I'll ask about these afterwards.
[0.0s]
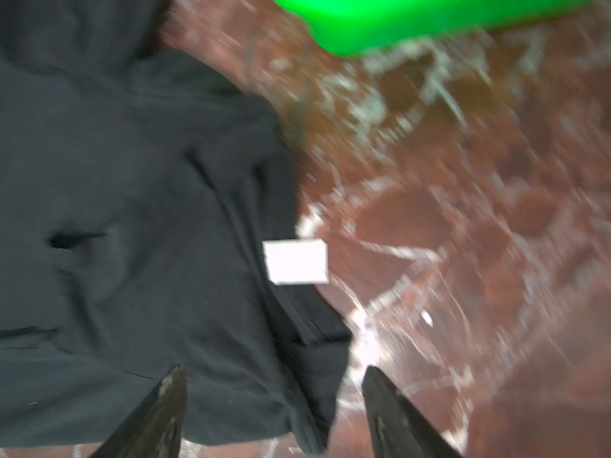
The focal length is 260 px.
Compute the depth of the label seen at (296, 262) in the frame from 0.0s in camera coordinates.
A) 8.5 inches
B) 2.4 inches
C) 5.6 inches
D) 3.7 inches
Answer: A) 8.5 inches
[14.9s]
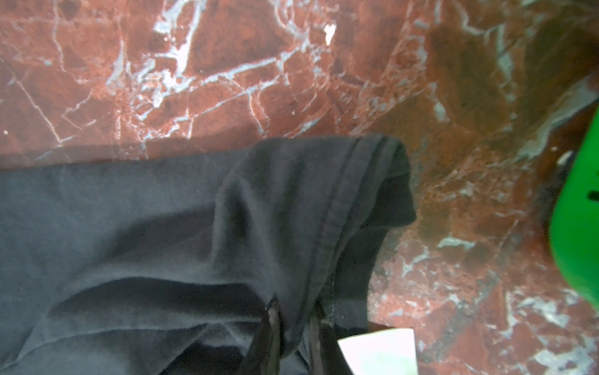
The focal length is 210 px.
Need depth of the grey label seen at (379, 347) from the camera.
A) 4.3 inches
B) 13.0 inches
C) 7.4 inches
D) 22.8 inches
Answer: A) 4.3 inches
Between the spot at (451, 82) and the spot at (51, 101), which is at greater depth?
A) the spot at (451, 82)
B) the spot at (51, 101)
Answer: B) the spot at (51, 101)
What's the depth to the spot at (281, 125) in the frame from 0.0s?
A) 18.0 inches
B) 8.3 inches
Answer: B) 8.3 inches
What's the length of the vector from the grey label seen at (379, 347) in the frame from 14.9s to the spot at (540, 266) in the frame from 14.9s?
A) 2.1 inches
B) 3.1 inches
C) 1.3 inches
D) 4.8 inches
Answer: B) 3.1 inches
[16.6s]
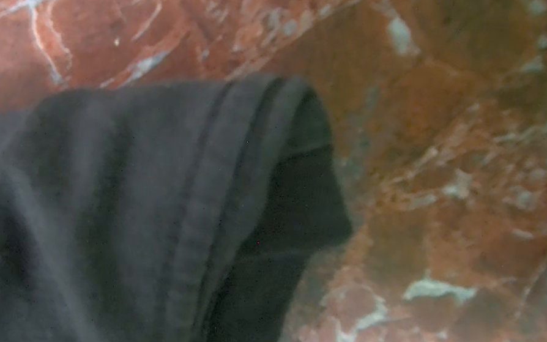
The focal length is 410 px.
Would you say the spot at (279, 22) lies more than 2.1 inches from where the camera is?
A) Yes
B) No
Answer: A) Yes
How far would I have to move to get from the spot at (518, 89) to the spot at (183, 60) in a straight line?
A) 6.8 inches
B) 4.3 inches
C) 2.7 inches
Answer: C) 2.7 inches
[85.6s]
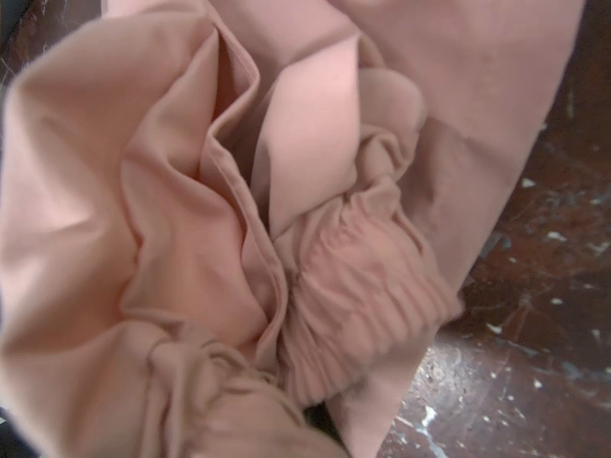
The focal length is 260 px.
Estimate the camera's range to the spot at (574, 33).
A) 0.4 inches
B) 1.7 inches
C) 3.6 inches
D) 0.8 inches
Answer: C) 3.6 inches
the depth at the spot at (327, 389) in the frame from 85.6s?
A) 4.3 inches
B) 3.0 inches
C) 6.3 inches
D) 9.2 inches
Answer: B) 3.0 inches
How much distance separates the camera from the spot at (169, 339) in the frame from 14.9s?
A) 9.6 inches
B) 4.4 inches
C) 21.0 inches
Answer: B) 4.4 inches
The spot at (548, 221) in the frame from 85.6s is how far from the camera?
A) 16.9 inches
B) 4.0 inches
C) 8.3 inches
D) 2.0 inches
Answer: B) 4.0 inches
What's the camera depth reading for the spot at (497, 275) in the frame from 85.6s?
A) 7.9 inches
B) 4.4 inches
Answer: B) 4.4 inches
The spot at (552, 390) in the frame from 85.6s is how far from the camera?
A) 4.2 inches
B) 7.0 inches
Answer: A) 4.2 inches
